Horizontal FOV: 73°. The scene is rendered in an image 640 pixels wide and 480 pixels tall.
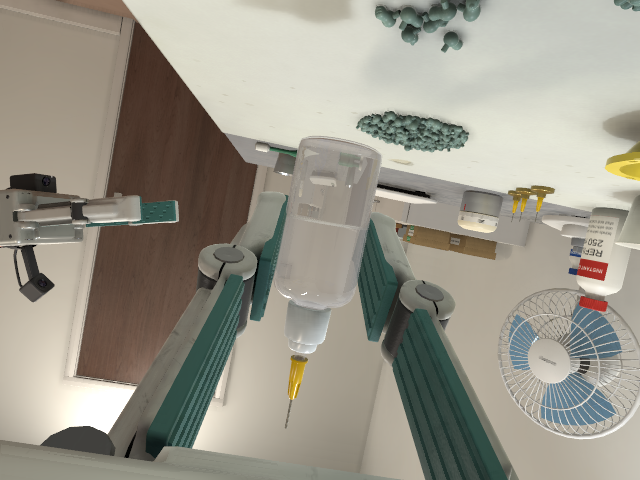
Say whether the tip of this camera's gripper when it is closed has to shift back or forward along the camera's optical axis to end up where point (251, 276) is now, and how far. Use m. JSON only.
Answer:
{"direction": "back", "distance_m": 0.048}

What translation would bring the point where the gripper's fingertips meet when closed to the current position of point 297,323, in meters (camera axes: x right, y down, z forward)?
(-0.010, 0.030, -0.004)

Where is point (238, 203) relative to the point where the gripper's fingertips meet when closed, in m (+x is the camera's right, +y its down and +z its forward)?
(-0.466, -0.211, 2.278)

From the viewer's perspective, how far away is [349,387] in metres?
2.60

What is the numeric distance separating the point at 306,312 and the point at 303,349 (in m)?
0.02

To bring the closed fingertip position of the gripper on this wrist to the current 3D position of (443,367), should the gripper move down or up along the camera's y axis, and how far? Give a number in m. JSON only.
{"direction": "down", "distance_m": 0.028}

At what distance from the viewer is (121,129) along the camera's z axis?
7.728 ft

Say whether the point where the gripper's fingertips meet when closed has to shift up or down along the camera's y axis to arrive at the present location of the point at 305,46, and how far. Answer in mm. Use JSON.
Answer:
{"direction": "up", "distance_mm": 102}

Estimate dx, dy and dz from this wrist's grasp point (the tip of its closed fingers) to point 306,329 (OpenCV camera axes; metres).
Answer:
(-0.006, 0.032, -0.004)

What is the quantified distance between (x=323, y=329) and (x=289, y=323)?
14 mm

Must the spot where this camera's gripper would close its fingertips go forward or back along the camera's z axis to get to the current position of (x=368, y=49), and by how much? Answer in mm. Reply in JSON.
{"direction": "forward", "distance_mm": 37}

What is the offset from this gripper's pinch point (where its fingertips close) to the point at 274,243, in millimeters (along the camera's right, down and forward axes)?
(-16, -2, -32)

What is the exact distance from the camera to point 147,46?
233.4cm

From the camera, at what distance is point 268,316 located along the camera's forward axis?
251.8 cm

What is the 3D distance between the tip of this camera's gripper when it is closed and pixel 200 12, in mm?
130

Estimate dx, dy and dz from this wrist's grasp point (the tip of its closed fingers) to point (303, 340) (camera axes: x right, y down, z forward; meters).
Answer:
(-0.007, 0.037, -0.004)

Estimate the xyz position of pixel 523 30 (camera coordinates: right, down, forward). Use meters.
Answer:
(0.077, -0.079, 0.162)

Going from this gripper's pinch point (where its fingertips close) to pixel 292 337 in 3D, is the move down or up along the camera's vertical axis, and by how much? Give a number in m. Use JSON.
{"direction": "down", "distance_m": 0.036}

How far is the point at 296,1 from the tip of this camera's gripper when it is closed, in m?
0.10
